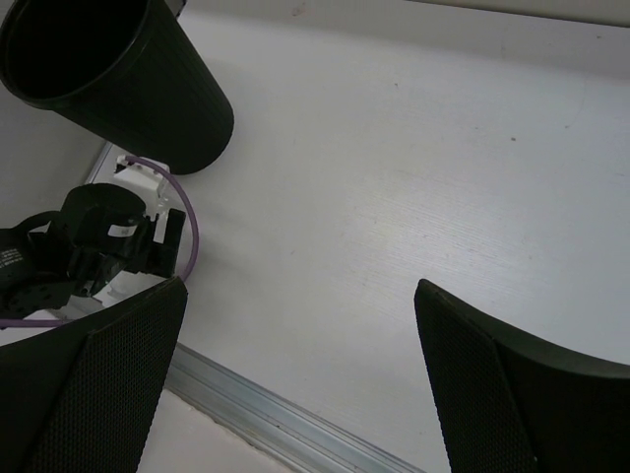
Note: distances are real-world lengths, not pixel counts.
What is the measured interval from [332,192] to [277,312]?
0.208 m

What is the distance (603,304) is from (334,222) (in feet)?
1.232

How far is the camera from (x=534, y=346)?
0.274 ft

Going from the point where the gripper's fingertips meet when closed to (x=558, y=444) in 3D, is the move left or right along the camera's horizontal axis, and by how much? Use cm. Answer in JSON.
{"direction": "right", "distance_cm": 4.7}

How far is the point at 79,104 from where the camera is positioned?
1.490ft

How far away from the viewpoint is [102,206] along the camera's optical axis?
40.0cm

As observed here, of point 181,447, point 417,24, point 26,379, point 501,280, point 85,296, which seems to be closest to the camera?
point 26,379

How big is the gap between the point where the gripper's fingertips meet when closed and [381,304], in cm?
42.6

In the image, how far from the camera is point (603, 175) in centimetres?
52.1

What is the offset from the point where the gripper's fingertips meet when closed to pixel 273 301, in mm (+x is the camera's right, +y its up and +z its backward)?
(-59, -74, -451)

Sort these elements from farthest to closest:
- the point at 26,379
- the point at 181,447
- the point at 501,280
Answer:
1. the point at 181,447
2. the point at 501,280
3. the point at 26,379

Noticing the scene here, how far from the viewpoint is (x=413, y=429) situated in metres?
0.506

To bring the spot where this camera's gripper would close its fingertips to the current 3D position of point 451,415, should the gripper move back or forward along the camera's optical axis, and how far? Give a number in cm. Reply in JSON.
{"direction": "back", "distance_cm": 4.0}

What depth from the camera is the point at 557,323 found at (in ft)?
1.616

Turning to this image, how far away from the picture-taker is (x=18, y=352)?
0.078 meters

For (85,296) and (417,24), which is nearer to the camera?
(85,296)

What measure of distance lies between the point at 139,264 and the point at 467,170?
1.586 ft

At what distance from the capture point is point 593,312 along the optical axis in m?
0.486

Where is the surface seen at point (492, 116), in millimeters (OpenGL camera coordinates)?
(269, 191, -581)

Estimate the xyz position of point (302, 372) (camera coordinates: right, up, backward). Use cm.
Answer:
(-1.8, -19.0, -56.2)

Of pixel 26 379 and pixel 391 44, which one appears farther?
pixel 391 44

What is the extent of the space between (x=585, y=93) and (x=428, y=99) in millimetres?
219

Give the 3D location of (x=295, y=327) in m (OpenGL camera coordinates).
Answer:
(-0.029, -0.128, -0.581)

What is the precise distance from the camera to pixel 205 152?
2.160 ft

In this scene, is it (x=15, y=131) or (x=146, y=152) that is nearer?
(x=146, y=152)

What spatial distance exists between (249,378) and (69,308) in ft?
1.273

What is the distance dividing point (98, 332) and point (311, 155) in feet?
1.905
